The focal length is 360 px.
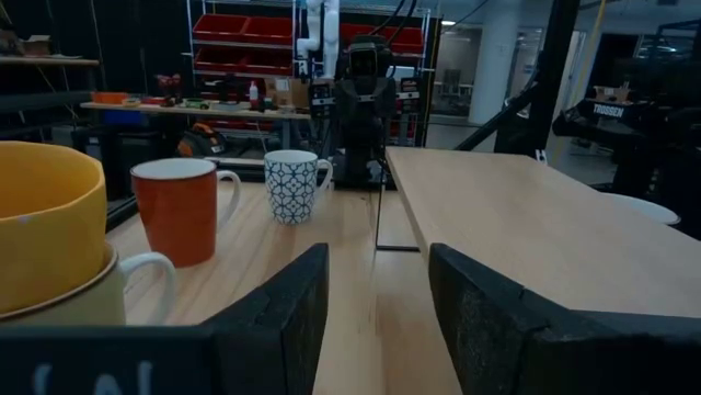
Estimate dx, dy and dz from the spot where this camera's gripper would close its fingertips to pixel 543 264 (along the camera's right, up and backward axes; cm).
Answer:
(9.9, -1.7, -9.2)

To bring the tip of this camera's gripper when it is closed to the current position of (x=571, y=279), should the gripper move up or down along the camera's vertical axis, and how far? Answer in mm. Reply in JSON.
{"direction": "down", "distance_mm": 23}

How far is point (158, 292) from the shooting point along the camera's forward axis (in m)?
0.388

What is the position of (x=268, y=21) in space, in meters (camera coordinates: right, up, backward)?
(-0.848, 1.807, -3.552)

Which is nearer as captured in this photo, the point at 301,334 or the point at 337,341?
the point at 301,334

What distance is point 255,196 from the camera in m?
0.677

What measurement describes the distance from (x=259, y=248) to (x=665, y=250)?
0.426 m

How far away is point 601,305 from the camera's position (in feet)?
0.550

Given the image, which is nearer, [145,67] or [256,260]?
[256,260]

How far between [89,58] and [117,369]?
4.396 metres

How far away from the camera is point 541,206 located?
0.297 m

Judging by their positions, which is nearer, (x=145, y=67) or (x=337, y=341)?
(x=337, y=341)

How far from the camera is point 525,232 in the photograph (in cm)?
24.4

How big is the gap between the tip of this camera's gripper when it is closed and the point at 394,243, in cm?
42.7

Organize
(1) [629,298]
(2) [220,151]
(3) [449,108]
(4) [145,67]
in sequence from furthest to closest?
(3) [449,108] > (4) [145,67] > (2) [220,151] > (1) [629,298]

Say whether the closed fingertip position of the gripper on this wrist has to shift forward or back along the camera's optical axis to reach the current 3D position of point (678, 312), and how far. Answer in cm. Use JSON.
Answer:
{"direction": "forward", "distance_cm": 5.7}

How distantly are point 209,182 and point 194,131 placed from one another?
2.610 metres

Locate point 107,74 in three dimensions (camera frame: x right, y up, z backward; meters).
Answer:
(-2.399, 1.241, -3.434)

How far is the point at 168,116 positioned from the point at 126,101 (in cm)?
41.0

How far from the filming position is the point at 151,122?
279.2 cm

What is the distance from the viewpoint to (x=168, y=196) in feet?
1.314

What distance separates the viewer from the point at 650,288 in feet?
0.609

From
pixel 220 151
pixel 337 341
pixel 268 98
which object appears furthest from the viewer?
pixel 268 98

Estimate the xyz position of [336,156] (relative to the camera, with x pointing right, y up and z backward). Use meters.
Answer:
(-0.035, 0.097, -0.773)

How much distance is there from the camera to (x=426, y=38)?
3.862m

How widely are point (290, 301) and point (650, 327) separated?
166mm

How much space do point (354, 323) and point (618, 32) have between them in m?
5.239
